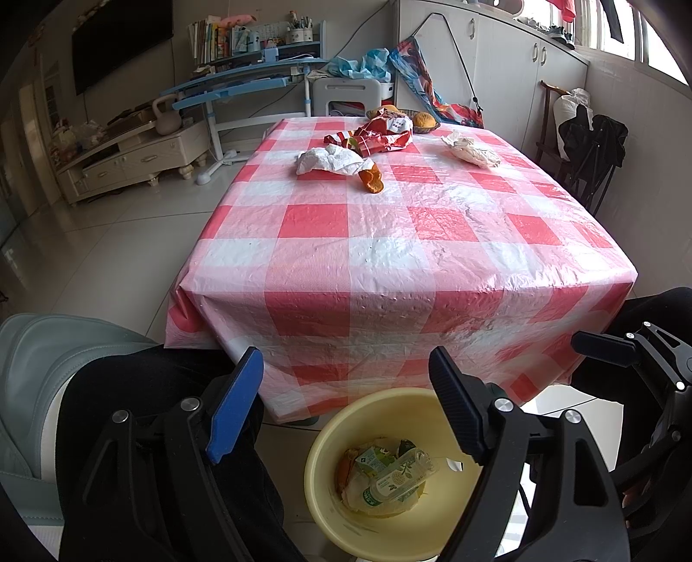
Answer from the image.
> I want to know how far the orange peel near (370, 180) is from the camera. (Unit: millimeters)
256 mm
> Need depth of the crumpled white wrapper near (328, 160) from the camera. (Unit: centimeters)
25.9 cm
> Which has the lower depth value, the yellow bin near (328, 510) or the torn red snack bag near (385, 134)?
the yellow bin
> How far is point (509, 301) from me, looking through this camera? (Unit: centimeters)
18.0 cm
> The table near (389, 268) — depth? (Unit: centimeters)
18.3 cm
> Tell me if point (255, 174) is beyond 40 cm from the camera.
no
